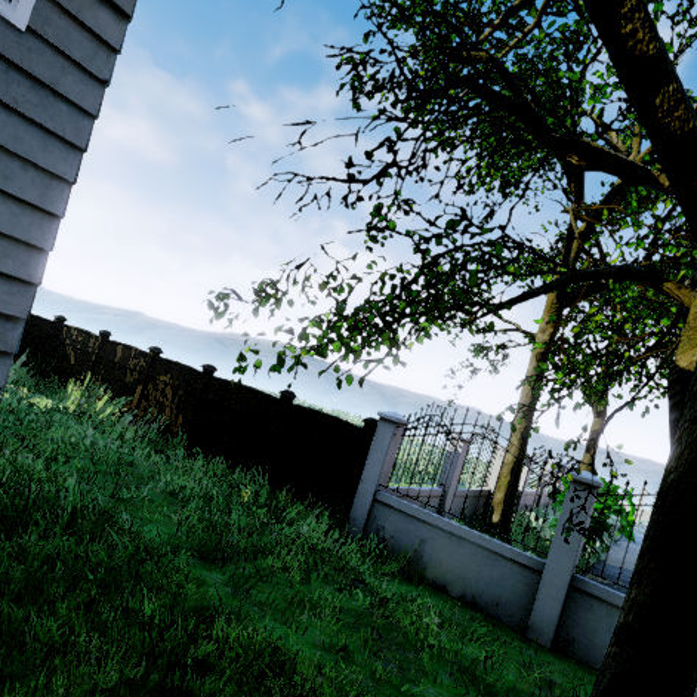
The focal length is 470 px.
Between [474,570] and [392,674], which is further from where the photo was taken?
[474,570]

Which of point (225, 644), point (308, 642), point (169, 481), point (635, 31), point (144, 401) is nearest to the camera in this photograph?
point (635, 31)

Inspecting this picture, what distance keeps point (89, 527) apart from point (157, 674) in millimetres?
2707

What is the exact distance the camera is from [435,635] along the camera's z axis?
5.18 m

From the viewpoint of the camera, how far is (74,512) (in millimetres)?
5998

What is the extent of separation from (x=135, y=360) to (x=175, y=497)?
6543mm

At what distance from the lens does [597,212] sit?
1225 cm

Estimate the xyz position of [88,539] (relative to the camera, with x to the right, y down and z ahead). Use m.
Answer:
(-2.61, 1.96, 4.89)

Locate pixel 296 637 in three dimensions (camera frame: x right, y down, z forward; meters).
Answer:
(-0.49, 2.80, 4.40)

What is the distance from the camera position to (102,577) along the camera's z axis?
4561 mm

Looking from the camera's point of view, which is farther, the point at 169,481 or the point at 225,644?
the point at 169,481

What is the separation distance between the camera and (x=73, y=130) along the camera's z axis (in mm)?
3578

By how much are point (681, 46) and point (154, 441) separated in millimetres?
18052

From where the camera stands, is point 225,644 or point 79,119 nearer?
point 79,119

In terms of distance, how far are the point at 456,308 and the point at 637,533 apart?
29.0 m

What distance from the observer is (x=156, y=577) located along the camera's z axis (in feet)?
15.4

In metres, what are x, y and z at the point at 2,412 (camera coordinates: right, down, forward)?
(-6.67, 1.30, 9.78)

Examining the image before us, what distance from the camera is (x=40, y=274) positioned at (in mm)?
3552

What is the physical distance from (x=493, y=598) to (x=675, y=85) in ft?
22.1

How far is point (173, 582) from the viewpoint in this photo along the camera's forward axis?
4.54 meters

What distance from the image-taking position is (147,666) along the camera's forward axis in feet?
11.2

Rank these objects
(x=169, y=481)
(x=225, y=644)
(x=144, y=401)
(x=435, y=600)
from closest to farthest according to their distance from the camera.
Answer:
(x=225, y=644)
(x=435, y=600)
(x=169, y=481)
(x=144, y=401)

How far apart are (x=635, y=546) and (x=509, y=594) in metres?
17.5
